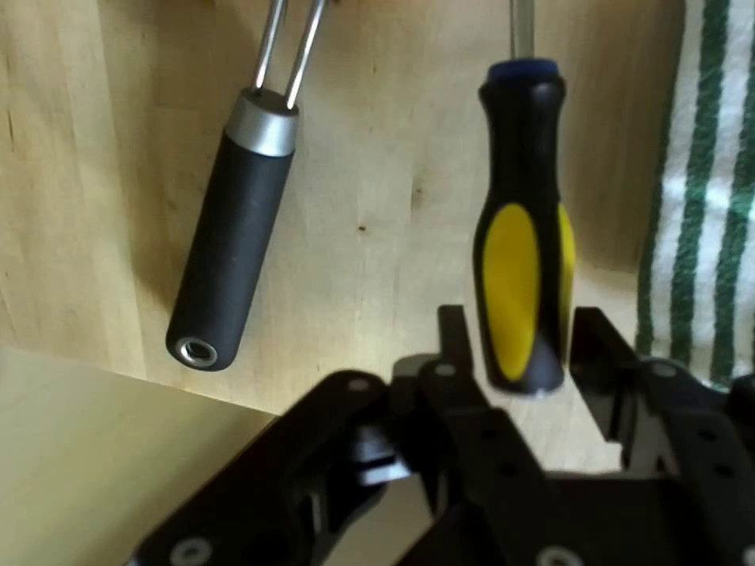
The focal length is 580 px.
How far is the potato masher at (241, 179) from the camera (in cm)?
21.2
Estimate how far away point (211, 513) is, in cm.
8.6
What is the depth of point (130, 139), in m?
0.26
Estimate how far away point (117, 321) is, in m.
0.30
